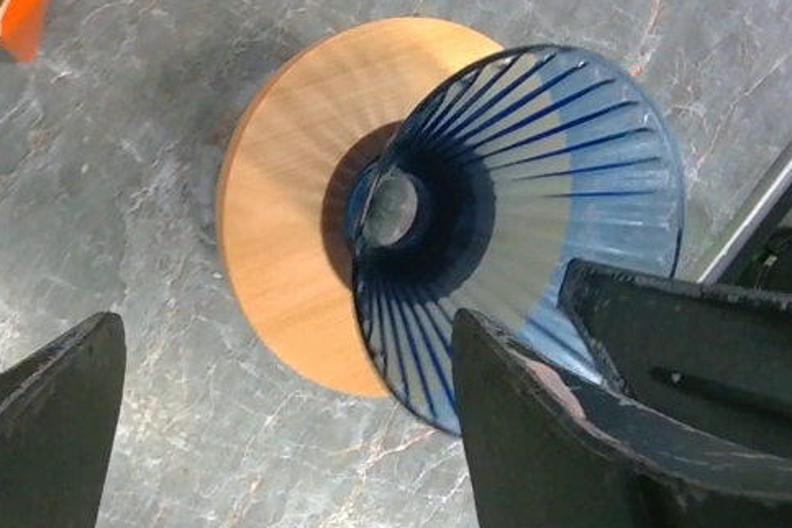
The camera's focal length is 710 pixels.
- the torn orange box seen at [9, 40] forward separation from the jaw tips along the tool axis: 6 cm
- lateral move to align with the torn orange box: left 6 cm
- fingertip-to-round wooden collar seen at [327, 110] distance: 8 cm
